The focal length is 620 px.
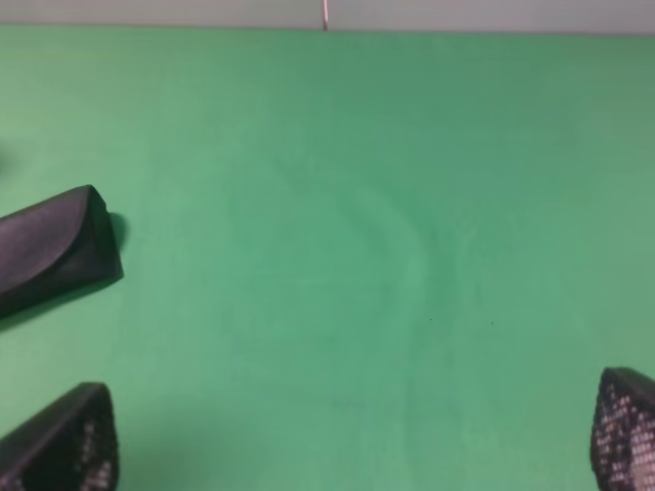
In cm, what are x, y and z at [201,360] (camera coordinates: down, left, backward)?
(7.5, 8.5, -41.2)

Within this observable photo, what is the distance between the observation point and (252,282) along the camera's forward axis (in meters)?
0.451

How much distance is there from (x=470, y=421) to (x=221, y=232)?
23.0cm

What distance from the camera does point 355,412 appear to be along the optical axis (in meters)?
0.386

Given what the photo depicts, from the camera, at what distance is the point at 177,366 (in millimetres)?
410

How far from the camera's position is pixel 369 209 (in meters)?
0.495

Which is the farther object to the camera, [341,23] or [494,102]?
[341,23]

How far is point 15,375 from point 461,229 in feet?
1.075

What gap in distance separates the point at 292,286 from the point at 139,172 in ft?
0.597

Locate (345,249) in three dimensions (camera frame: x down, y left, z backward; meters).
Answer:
(0.002, -0.012, -0.469)

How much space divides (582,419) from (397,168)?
0.243 meters

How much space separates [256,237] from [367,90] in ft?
0.670

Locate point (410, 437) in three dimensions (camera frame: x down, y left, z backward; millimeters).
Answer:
(115, -49, -376)

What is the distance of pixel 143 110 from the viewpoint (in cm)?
58.3

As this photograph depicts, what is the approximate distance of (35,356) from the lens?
41.9cm

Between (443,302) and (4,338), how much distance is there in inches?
11.88

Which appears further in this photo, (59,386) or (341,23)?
(341,23)

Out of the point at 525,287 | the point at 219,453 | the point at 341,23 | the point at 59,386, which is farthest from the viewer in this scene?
the point at 341,23

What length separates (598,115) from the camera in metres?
0.562

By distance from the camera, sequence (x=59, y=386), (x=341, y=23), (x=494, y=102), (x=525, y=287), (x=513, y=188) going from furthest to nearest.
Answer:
1. (x=341, y=23)
2. (x=494, y=102)
3. (x=513, y=188)
4. (x=525, y=287)
5. (x=59, y=386)

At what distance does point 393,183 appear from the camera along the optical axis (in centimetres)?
51.3

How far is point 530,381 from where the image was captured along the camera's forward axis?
1.306 feet

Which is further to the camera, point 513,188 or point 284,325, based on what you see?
point 513,188
